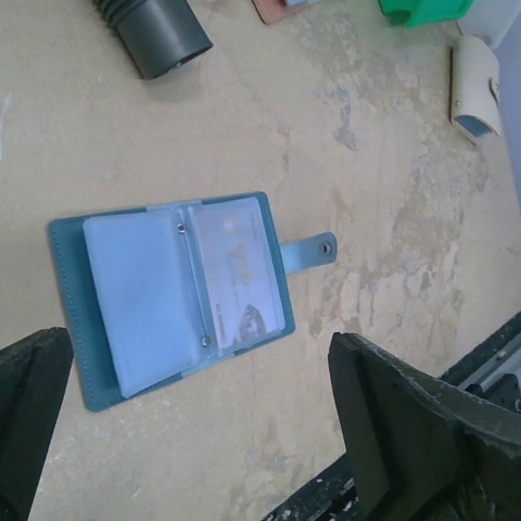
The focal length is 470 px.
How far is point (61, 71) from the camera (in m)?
0.257
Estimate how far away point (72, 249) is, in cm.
24.8
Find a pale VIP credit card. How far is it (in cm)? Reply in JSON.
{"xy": [240, 274], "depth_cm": 30.8}
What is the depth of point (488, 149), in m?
0.593
